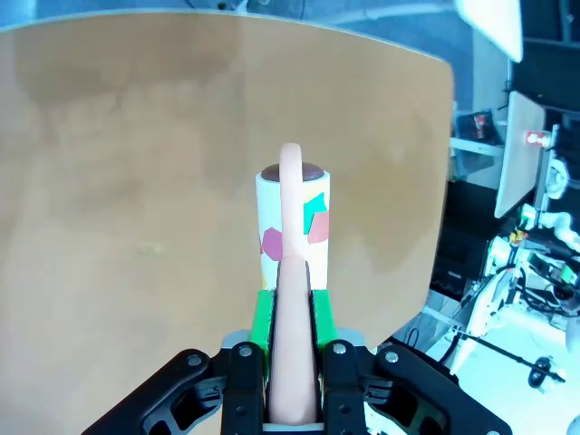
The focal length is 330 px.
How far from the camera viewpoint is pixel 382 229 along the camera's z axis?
1.771ft

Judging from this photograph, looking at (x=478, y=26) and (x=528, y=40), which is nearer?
(x=478, y=26)

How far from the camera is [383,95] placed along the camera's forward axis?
0.45m

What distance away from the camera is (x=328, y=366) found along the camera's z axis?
9.8 centimetres

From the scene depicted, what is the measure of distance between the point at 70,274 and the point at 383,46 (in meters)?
0.48

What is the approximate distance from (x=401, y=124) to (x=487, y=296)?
1.57m

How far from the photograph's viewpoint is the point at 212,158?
0.31 m

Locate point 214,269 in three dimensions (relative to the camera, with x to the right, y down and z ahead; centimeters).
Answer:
(-8.1, 5.1, 34.4)

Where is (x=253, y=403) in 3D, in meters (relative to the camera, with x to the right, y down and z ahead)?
(-0.010, 0.051, 0.082)

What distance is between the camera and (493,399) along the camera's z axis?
8.123 feet

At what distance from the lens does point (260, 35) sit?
0.29 m

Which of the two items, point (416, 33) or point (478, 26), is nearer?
point (478, 26)

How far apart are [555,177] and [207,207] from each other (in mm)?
4008

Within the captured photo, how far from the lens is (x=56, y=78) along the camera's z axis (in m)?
0.19

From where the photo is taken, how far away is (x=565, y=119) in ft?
9.48

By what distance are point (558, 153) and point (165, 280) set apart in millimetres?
4464

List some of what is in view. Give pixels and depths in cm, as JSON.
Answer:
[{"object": "handle", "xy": [292, 343], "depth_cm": 11.3}]

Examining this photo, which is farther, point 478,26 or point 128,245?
point 478,26
